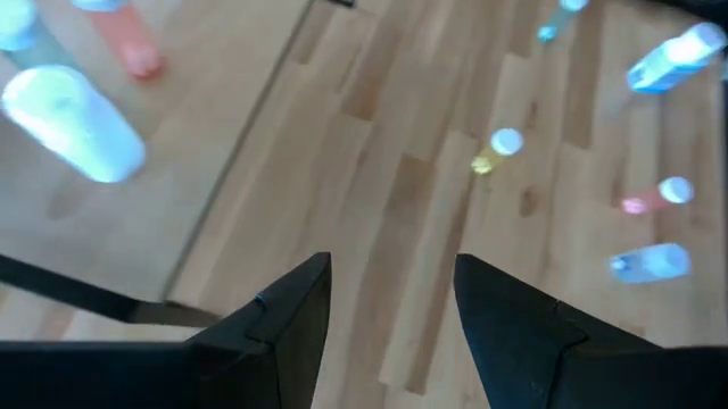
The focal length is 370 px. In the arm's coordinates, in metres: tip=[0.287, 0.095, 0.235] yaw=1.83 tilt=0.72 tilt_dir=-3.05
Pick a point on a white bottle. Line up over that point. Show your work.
White bottle: pixel (54, 103)
Going straight down, the gripper lands at: (339, 321)
Gap right in the image ≈ -0.138 m
Gap up in the image ≈ 0.075 m
Image right, in the arm's axes = (cos(yaw), sin(yaw)) = (cos(1.83), sin(1.83)) = (-0.256, 0.967)
Image up, in the arm's axes = (-sin(yaw), cos(yaw)) = (-0.967, -0.256)
Move = gap right * image right + gap up * image up = -0.138 * (-0.256, 0.967) + 0.075 * (-0.967, -0.256) = (-0.037, -0.153) m
Target = tip + move = (0.287, 0.095) + (-0.037, -0.153) = (0.250, -0.058) m
Distance to move = sqrt((-0.037)^2 + (-0.153)^2) = 0.157 m
Already lined up (within 0.02 m)? 0.157 >= 0.02, so no
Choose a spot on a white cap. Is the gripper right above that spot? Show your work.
White cap: pixel (676, 186)
Going straight down, the gripper lands at: (339, 321)
Gap right in the image ≈ 0.334 m
Gap up in the image ≈ 0.130 m
Image right, in the arm's axes = (cos(yaw), sin(yaw)) = (cos(1.83), sin(1.83)) = (-0.256, 0.967)
Image up, in the arm's axes = (-sin(yaw), cos(yaw)) = (-0.967, -0.256)
Move = gap right * image right + gap up * image up = 0.334 * (-0.256, 0.967) + 0.130 * (-0.967, -0.256) = (-0.211, 0.290) m
Target = tip + move = (0.287, 0.095) + (-0.211, 0.290) = (0.076, 0.385) m
Distance to move = sqrt((-0.211)^2 + 0.290^2) = 0.359 m
Lined up (within 0.02 m)? 0.359 >= 0.02, so no
